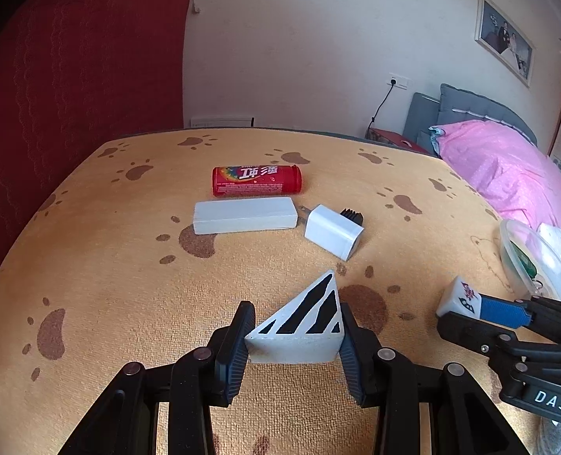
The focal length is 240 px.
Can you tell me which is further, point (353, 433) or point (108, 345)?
point (108, 345)

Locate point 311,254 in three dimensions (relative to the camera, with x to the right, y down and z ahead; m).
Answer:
(0.025, 0.022, 0.198)

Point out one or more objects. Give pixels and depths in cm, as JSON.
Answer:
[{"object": "white rectangular block", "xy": [245, 215], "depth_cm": 20.4}, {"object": "red candy tube", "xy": [257, 180], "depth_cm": 23.6}, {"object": "white USB charger", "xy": [333, 232], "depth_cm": 18.5}]

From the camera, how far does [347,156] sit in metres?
0.372

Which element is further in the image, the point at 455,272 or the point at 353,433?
the point at 455,272

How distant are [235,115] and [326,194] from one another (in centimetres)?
136.7

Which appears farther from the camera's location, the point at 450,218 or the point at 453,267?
the point at 450,218

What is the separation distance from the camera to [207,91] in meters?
1.273

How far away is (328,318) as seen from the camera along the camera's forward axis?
9.7 cm

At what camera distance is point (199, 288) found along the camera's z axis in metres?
0.161

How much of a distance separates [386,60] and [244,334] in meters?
1.787

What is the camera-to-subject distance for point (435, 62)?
3.945ft

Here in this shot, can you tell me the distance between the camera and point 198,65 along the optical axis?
1.151 meters

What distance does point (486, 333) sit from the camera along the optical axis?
3.44 inches

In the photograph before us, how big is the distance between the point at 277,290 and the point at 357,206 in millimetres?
146

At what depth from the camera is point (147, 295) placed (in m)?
0.150

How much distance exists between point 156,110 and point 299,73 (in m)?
0.912

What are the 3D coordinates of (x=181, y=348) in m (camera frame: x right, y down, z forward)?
(-0.061, 0.072, 0.125)
